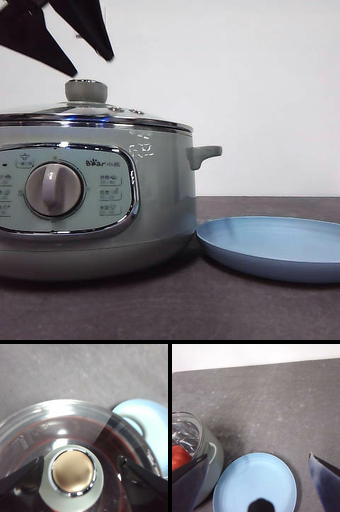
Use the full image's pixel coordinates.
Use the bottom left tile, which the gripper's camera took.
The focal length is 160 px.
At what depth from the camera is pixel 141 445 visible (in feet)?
0.789

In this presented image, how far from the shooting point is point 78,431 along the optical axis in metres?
0.283

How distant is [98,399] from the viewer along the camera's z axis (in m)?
0.445

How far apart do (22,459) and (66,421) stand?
9.4 cm

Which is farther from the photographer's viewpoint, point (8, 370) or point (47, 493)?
point (8, 370)

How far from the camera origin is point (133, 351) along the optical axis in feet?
1.871

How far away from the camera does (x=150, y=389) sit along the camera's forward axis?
0.490 metres

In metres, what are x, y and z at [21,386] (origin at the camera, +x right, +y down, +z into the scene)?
(-0.168, -0.112, 0.429)

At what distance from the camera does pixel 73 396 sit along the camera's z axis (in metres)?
0.438

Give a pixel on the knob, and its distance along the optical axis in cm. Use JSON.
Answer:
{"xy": [72, 474], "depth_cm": 14.8}

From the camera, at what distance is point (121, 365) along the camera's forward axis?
524mm

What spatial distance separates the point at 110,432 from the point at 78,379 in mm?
266

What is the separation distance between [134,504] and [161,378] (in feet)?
1.688

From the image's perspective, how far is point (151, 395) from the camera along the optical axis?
477mm

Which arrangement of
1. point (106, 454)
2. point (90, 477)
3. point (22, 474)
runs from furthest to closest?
point (106, 454), point (90, 477), point (22, 474)

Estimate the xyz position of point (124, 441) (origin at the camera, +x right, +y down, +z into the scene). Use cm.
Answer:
(6.4, 2.1, 25.2)

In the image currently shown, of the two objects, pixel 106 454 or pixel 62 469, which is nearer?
pixel 62 469

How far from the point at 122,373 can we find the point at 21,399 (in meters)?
0.316
